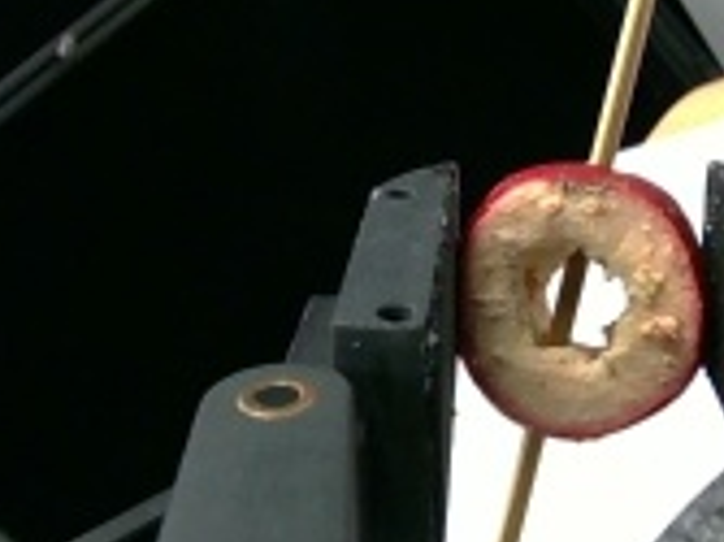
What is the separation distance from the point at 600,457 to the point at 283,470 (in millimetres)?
326

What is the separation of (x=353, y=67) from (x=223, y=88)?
211 millimetres

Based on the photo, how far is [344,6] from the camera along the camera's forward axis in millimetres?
1487

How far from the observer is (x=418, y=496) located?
0.255 ft

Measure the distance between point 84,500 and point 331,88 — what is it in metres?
0.68

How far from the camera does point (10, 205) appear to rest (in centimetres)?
130.9

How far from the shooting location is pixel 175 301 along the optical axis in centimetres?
139.3

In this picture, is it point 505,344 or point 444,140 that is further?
point 444,140

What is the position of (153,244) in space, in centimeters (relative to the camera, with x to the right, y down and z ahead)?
(-28.4, -4.0, 138.0)

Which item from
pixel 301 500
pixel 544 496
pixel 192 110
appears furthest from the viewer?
pixel 192 110

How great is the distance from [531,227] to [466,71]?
4.976ft

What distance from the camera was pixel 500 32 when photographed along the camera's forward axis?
5.195ft

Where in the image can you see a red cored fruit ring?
(583,301)

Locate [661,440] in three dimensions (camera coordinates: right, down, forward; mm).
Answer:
(111, 63, 344)

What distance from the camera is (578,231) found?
8.9cm

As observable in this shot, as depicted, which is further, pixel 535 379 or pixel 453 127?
pixel 453 127

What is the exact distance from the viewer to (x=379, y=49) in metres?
1.51

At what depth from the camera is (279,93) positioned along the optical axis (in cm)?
144.7
